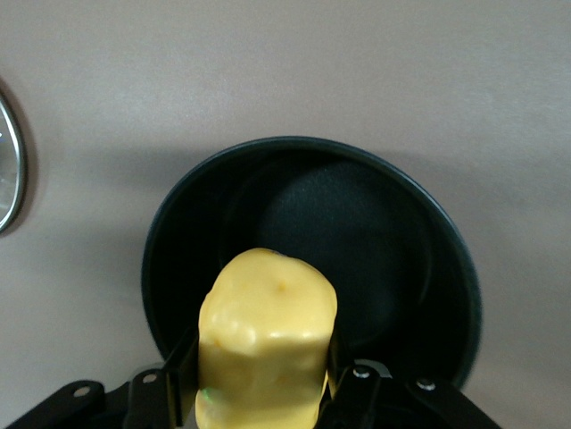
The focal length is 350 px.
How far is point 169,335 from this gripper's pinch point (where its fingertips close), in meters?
0.07

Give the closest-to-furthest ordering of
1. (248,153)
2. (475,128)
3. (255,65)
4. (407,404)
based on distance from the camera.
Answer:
(407,404), (248,153), (475,128), (255,65)

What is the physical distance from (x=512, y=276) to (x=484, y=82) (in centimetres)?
12.3

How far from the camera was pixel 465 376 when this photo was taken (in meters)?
0.15

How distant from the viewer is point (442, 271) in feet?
0.70

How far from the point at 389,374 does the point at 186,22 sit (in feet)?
0.86

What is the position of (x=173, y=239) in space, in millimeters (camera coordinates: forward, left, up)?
(197, 65, -13)

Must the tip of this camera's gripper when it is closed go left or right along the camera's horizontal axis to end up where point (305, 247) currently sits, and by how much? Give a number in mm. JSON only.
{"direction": "right", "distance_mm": 24}

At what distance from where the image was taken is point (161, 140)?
0.865 feet

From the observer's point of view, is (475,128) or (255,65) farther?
(255,65)

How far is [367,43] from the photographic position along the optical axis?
0.709 feet

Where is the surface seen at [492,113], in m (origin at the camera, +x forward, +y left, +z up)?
(0.207, -0.123, 0.061)

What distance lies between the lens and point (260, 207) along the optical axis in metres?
0.25

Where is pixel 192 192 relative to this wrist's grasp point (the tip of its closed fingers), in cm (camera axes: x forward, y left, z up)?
(1.9, 4.0, 7.2)

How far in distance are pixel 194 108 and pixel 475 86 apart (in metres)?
0.19

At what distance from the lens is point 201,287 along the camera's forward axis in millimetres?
232

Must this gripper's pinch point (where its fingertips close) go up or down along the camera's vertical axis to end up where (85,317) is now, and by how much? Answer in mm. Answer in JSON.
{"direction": "down", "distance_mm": 36}

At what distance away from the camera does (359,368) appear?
0.12 metres

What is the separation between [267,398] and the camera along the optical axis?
0.14 meters

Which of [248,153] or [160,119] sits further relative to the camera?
[160,119]

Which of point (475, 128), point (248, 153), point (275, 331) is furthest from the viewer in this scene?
point (475, 128)

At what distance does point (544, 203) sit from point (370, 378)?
174 mm

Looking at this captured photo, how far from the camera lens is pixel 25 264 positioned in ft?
1.08

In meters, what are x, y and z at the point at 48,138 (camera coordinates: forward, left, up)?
(0.290, 0.203, 0.065)

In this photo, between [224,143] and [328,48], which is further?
[224,143]

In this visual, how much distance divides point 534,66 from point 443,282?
0.14 metres

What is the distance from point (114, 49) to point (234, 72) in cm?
9.8
